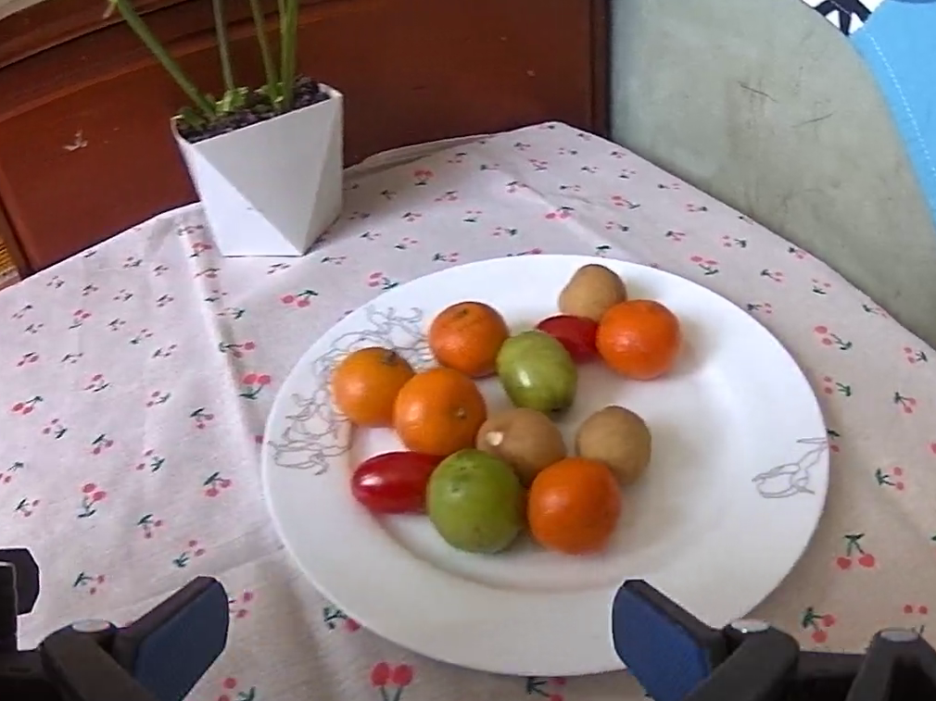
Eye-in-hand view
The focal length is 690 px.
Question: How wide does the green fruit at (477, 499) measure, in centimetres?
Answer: 2.9

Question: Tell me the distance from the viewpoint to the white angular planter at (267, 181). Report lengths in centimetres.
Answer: 34.9

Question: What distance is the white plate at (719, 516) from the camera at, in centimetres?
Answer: 20.9

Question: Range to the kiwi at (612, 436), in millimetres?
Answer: 215

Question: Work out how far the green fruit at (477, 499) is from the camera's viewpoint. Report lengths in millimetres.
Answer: 201

